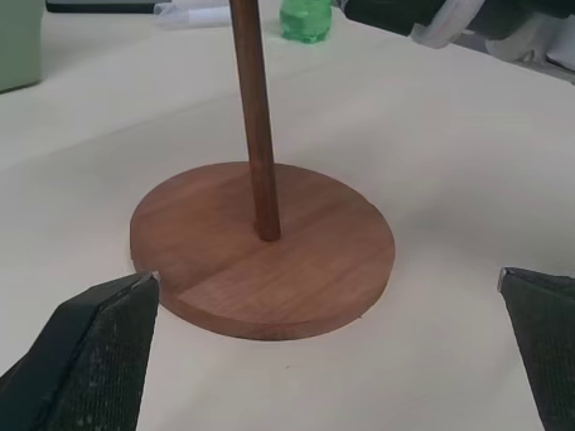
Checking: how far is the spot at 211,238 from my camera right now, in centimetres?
25.3 cm from the camera.
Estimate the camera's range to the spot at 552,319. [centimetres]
Its depth is about 8.2 cm.
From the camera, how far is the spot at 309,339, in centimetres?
Its depth is about 21.8 cm.
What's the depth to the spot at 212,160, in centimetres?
It's roughly 34.4 cm from the lens.
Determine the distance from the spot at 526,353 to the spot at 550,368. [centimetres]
Just about 0.9 cm.
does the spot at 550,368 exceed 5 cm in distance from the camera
Yes
